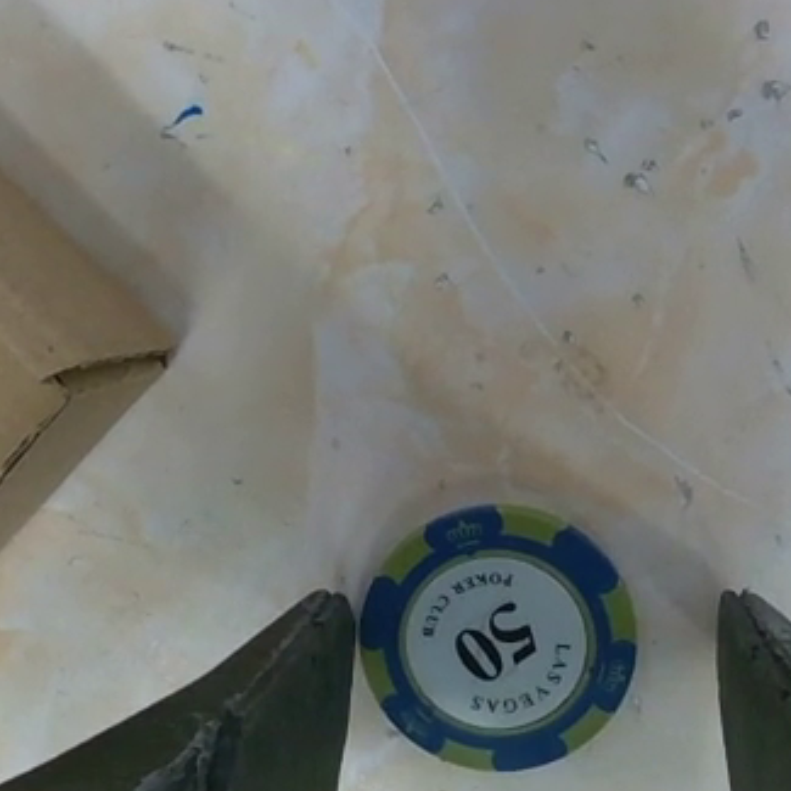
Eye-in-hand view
(1) What's the blue poker chip's width (cm)?
Solution: 3.9
(2) Tell me the distance between the camera and the blue poker chip. Use cm.
Solution: 15.0
